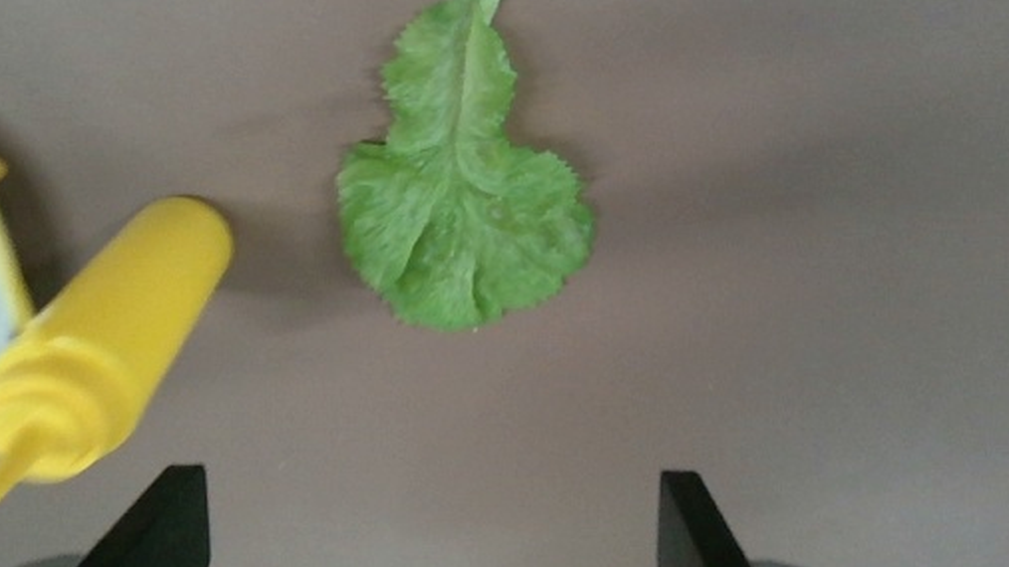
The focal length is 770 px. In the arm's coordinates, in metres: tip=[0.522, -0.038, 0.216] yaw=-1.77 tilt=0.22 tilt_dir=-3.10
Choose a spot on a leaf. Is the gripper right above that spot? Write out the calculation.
Leaf: at (470, 225)
Going straight down, the gripper lands at: (438, 201)
Error right in the picture ≈ 0.015 m
Error up in the picture ≈ -0.013 m
Picture right, in the arm's axes = (cos(yaw), sin(yaw)) = (cos(-1.77), sin(-1.77)) = (-0.198, -0.980)
Picture up, in the arm's axes = (-sin(yaw), cos(yaw)) = (0.980, -0.198)
Move = error right · picture right + error up · picture up = 0.015 · (-0.198, -0.980) + (-0.013) · (0.980, -0.198) = (-0.016, -0.012) m
Goal = tip + move = (0.522, -0.038) + (-0.016, -0.012) = (0.506, -0.050) m
Length of the move = √((-0.016)² + (-0.012)²) = 0.02000 m
Lined up (within 0.02 m)? 0.02000 ≥ 0.02, so no
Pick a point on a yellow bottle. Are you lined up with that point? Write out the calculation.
Yellow bottle: at (68, 392)
Going straight down, the gripper lands at: (438, 201)
Error right in the picture ≈ -0.111 m
Error up in the picture ≈ -0.016 m
Picture right, in the arm's axes = (cos(yaw), sin(yaw)) = (cos(-1.77), sin(-1.77)) = (-0.198, -0.980)
Picture up, in the arm's axes = (-sin(yaw), cos(yaw)) = (0.980, -0.198)
Move = error right · picture right + error up · picture up = -0.111 · (-0.198, -0.980) + (-0.016) · (0.980, -0.198) = (0.006, 0.112) m
Goal = tip + move = (0.522, -0.038) + (0.006, 0.112) = (0.528, 0.074) m
Length of the move = √(0.006² + 0.112²) = 0.112 m
Lined up (within 0.02 m)? 0.112 ≥ 0.02, so no
